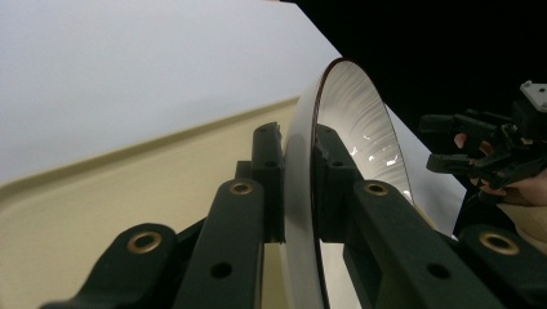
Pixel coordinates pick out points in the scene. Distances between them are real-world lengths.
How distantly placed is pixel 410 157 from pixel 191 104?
37.3cm

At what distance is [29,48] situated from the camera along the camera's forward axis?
223 millimetres

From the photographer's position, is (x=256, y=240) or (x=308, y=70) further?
(x=308, y=70)

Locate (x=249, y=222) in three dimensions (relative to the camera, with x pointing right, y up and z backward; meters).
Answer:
(-0.005, -0.016, -0.064)

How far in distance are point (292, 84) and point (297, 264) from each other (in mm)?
340

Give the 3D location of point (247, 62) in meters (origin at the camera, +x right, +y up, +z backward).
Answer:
(-0.033, 0.122, -0.372)

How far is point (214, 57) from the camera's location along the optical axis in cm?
34.4

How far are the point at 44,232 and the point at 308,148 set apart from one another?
0.165m

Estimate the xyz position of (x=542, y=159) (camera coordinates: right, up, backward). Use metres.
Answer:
(0.287, -0.005, -0.294)

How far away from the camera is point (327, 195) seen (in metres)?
0.084

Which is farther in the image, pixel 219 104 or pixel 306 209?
pixel 219 104

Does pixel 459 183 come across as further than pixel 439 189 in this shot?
Yes

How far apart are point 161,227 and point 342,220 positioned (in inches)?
2.05

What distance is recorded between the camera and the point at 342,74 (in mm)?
170

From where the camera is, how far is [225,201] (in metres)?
0.071

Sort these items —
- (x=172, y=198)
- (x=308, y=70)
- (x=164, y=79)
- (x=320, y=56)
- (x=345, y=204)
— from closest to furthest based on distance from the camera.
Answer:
1. (x=345, y=204)
2. (x=172, y=198)
3. (x=164, y=79)
4. (x=308, y=70)
5. (x=320, y=56)

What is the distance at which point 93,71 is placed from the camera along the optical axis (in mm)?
242

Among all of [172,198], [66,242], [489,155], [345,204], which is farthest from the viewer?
[489,155]

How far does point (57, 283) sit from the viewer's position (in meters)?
0.151

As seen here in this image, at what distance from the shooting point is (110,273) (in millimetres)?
51

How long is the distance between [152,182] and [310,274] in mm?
165

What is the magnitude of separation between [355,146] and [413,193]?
262 mm

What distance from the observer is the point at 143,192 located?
20.3 cm
